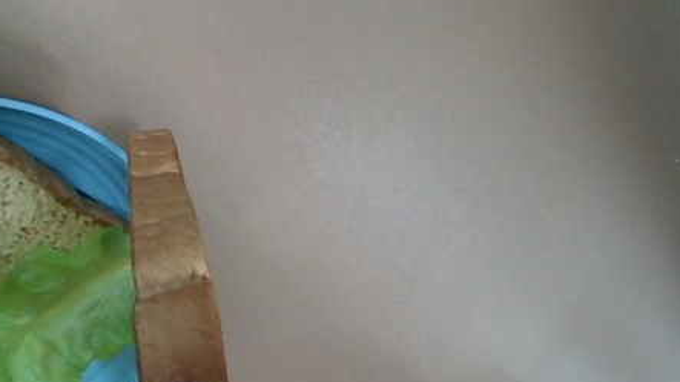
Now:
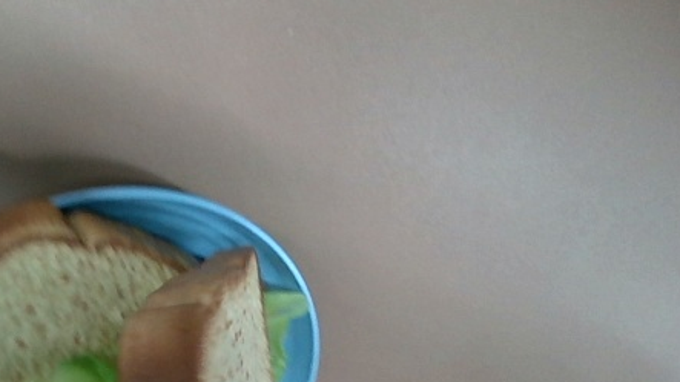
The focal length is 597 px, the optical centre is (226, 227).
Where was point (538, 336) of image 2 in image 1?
[394, 330]
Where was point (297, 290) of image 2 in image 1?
hidden
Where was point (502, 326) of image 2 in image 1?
[364, 314]
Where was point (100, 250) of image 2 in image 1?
out of view
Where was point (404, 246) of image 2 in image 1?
[284, 220]
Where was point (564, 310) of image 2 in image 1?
[420, 310]
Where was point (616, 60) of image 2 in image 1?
[498, 84]
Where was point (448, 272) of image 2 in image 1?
[322, 253]
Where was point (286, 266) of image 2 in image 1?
hidden
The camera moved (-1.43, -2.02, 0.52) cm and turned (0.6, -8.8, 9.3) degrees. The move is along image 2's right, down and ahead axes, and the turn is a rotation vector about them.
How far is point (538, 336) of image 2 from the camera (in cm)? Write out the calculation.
Match in image 1: (394, 330)
Lens distortion: small
With the camera's turn undone = (394, 330) rotated by (-0.6, 8.8, -9.3) degrees = (515, 305)
Parallax in y = 305 - 336 = -31 px
Pixels from centre = 305 - 227 = 78 px
Depth = (focal length * move down - pixels from centre * move ahead) / parallax = (597 * (-2.02) - 78 * 0.52) / (-31) = (-1205.94 - 40.56) / (-31) = -1246.5 / (-31) = 40.2 cm
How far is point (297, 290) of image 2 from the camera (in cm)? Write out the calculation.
Match in image 1: hidden, so can't triangulate
Estimated depth ≈ 28.4 cm
